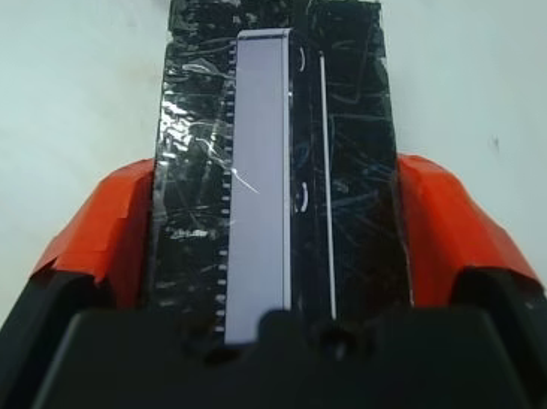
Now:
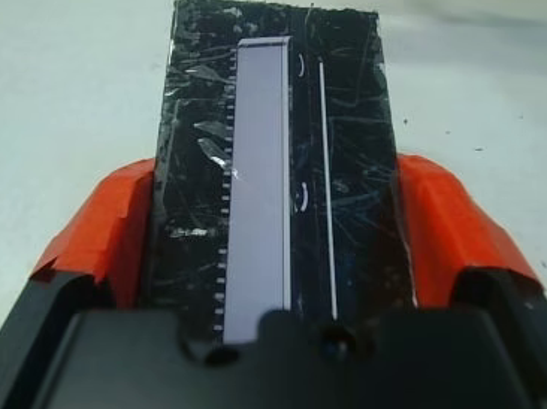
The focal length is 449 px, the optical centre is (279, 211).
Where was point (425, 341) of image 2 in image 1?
on the gripper
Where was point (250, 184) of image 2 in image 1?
moved
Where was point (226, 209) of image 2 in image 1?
moved
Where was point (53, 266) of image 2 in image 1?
on the gripper
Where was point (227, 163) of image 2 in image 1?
moved
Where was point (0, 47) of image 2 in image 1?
out of view
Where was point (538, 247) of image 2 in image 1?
out of view
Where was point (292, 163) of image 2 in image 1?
moved
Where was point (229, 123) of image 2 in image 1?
moved
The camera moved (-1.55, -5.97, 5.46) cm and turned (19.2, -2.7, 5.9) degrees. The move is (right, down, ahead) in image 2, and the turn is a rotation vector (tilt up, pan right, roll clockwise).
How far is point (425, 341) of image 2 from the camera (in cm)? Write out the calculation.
In image 1: it moves with the camera, so can't triangulate
Depth ≈ 5.6 cm
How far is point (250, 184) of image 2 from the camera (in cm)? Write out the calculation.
In image 1: it moved, so can't triangulate
Depth ≈ 11.1 cm
